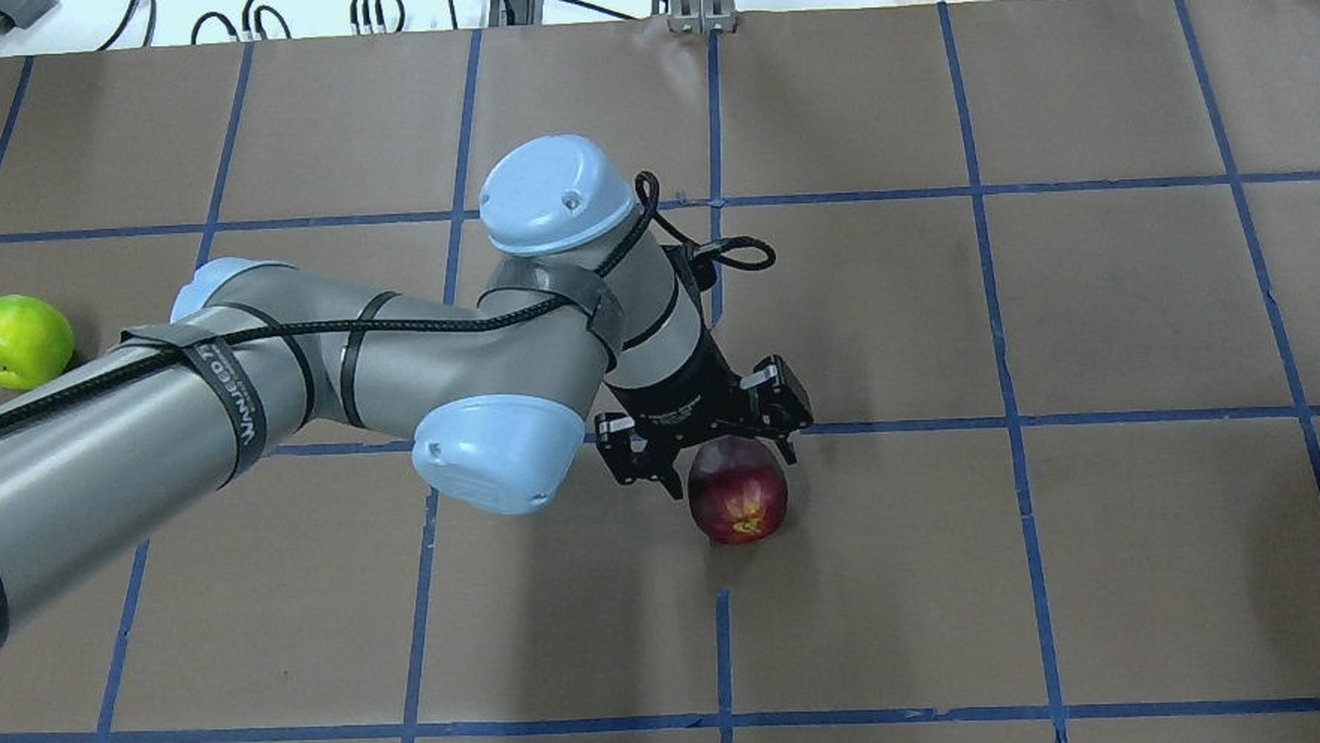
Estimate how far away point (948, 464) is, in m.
0.86
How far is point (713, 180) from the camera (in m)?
0.99
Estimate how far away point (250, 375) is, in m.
0.48
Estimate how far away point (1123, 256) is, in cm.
93.7
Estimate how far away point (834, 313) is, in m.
0.93
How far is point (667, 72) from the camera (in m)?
1.05
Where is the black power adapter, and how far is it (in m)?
(526, 8), 1.171 m
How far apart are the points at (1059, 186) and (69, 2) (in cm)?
116.5
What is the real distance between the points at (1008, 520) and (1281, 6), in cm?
63.5
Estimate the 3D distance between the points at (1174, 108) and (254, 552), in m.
0.93
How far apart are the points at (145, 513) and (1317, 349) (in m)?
0.89
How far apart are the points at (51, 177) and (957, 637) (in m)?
0.97
